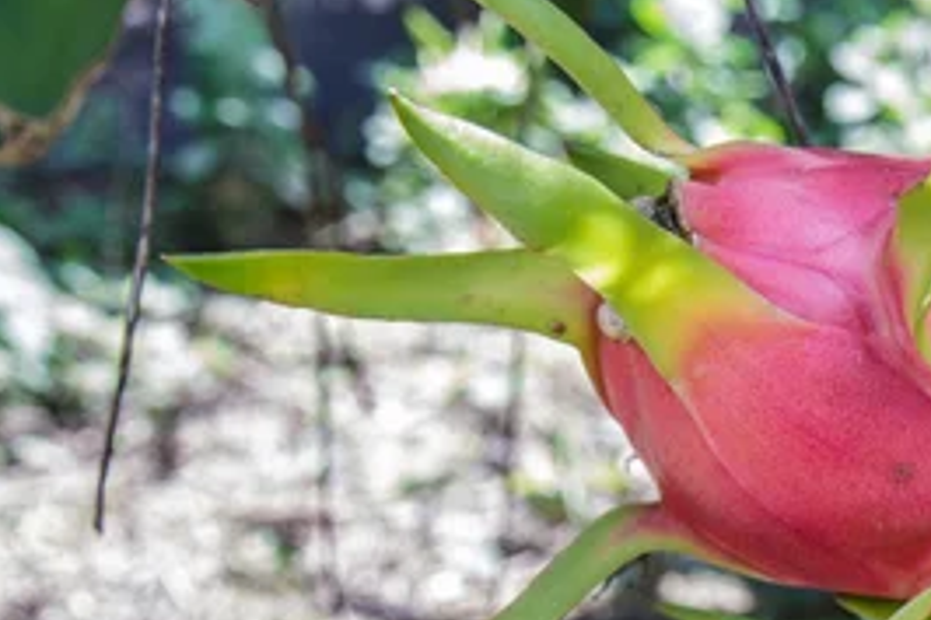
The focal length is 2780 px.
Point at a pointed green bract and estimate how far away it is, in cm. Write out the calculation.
Position in the image: (411, 288)
Opposite edges: (169, 264), (596, 299)
Size in the image = √((596 - 169)² + (299 - 264)²) = 428 px
Real size ≈ 6.8 cm
Depth = focal length × real size / size in the image = 2780 × 6.8 / 428 = 44.2 cm
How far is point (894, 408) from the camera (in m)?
0.451
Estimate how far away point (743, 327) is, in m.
0.441
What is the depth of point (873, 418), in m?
0.450
